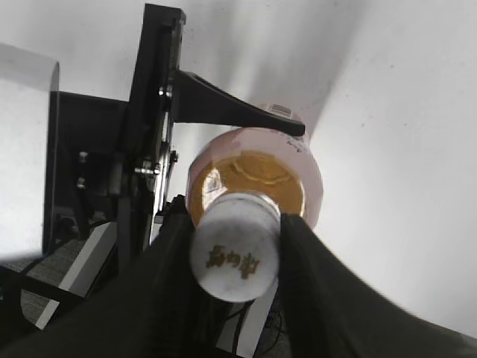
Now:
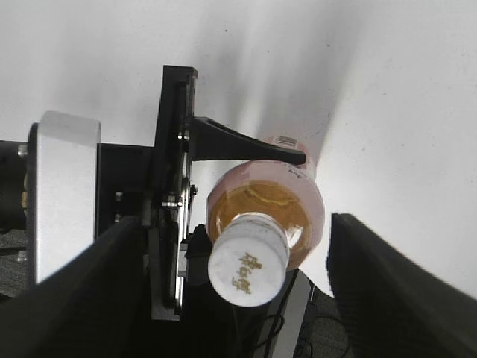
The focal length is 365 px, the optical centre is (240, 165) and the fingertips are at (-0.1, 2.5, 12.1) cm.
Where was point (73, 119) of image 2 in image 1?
[21, 55]
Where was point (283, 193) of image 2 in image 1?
[280, 168]
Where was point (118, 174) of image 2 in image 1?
[83, 130]
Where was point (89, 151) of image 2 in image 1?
[39, 97]
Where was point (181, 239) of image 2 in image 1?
[156, 210]
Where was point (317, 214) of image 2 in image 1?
[316, 195]
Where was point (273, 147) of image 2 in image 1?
[268, 114]
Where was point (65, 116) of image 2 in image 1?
[12, 50]
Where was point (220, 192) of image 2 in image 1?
[205, 162]
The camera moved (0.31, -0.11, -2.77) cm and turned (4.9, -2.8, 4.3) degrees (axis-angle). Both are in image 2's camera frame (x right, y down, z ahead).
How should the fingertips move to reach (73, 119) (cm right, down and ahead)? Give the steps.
Match in image 1: (21, 55)
Lens distortion: small
Without the rotation = (21, 55) rotated by (-4.9, 2.8, -4.3) degrees = (42, 106)
Disparity in x = 42 − 73 = -31 px
Pixels from centre = 42 − 240 = -198 px
Depth = (focal length × move right − pixels from centre × move ahead) ÷ disparity = (365 × 0.31 − (-198) × (-2.77)) ÷ (-31) = (113.15 − 548.46) ÷ (-31) = -435.31 ÷ (-31) = 14.0 cm
Right of the camera = (x − centre x) × depth ÷ focal length = (73 − 240) × 14.0 ÷ 365 = -6.4 cm
Down from the camera = (y − centre y) × depth ÷ focal length = (119 − 165) × 14.0 ÷ 365 = -1.8 cm
Offset = (right, down, depth) − fingertips = (-6.4, -1.8, 14.0) − (-0.1, 2.5, 12.1) = (-6.3, -4.3, 1.9) cm
Would the fingertips close on that exact spot? no
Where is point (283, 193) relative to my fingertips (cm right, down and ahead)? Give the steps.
Match in image 1: (280, 168)
Lens distortion: small
Without the rotation = (280, 168) rotated by (-4.9, 2.8, -4.3) degrees = (300, 196)
Disparity in x = 300 − 283 = 17 px
Pixels from centre = 300 − 240 = 60 px
Depth = (focal length × move right − pixels from centre × move ahead) ÷ disparity = (365 × 0.31 − 60 × (-2.77)) ÷ 17 = (113.15 − (-166.2)) ÷ 17 = 279.35 ÷ 17 = 16.4 cm
Right of the camera = (x − centre x) × depth ÷ focal length = (283 − 240) × 16.4 ÷ 365 = 1.9 cm
Down from the camera = (y − centre y) × depth ÷ focal length = (193 − 165) × 16.4 ÷ 365 = 1.3 cm
Offset = (right, down, depth) − fingertips = (1.9, 1.3, 16.4) − (-0.1, 2.5, 12.1) = (2.0, -1.2, 4.3) cm
Would the fingertips close on that exact spot? no
